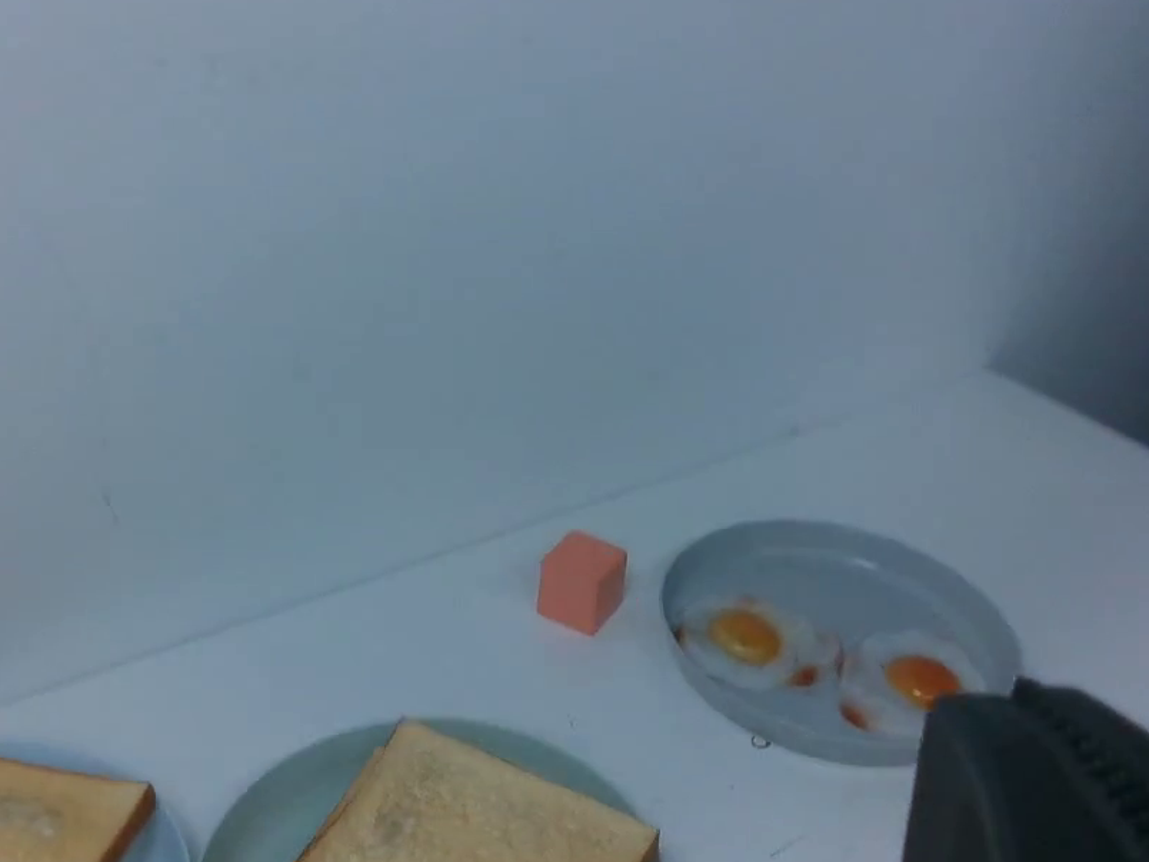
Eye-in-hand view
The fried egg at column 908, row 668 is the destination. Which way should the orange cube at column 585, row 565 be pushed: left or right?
right
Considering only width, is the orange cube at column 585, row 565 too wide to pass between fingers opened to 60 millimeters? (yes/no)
No.
